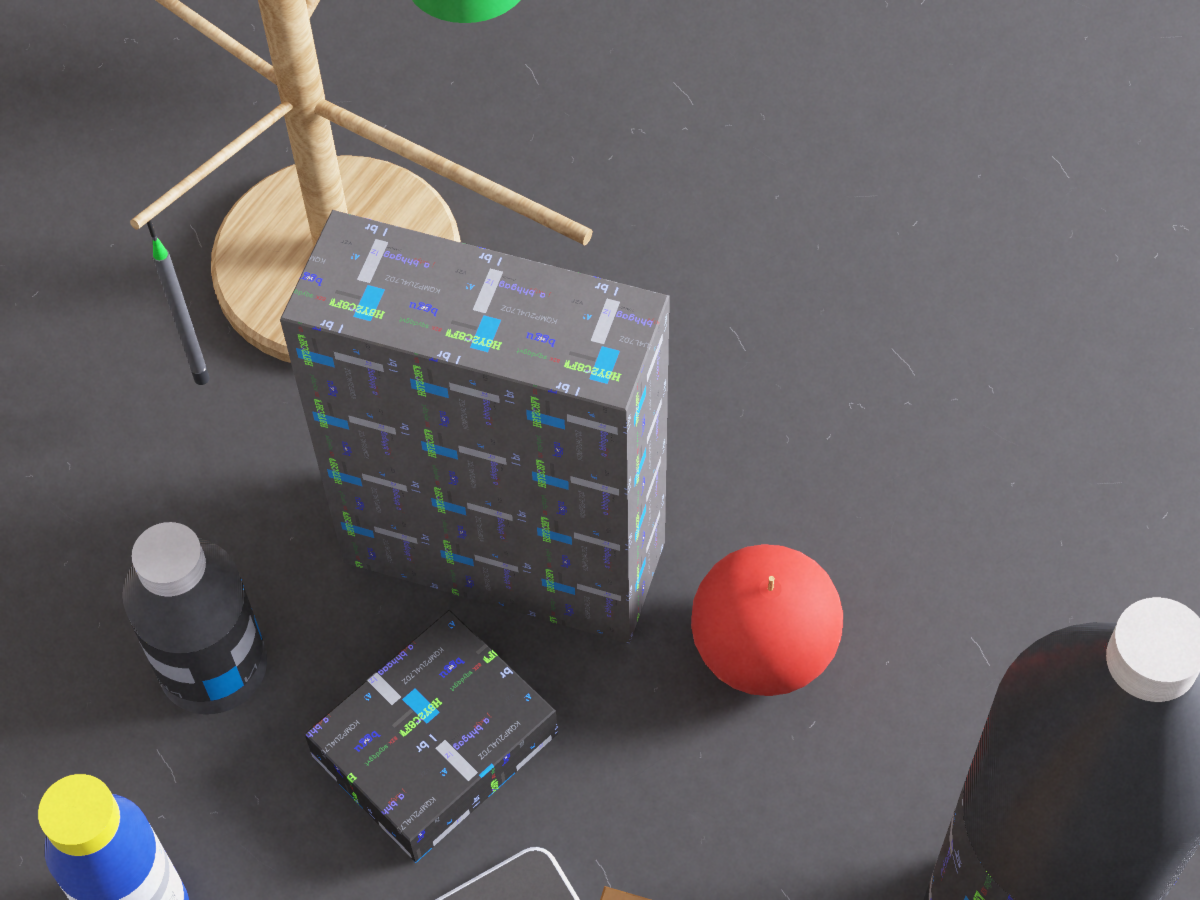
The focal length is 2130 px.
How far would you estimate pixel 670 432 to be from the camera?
1.093 m

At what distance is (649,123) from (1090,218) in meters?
0.248

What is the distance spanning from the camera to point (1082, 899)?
2.557 feet

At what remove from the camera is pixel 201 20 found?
40.33 inches

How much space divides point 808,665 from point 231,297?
370mm

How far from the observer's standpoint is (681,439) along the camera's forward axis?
1.091 metres

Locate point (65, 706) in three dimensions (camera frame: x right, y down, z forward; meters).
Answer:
(-0.256, 0.123, 1.022)

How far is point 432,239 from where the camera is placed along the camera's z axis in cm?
88.9

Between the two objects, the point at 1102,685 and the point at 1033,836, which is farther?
the point at 1033,836

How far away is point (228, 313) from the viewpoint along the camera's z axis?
44.12 inches

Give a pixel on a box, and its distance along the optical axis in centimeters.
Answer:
(485, 421), 88.9 centimeters

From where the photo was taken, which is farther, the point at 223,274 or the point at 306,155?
the point at 223,274

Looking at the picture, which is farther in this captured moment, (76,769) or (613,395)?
(76,769)

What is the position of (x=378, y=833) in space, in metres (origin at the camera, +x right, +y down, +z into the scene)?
(-0.102, 0.177, 0.987)

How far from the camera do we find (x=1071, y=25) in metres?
1.226

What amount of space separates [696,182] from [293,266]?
22.5cm

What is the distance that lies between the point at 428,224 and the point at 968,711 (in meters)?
0.386

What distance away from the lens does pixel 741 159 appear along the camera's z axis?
118.1 cm
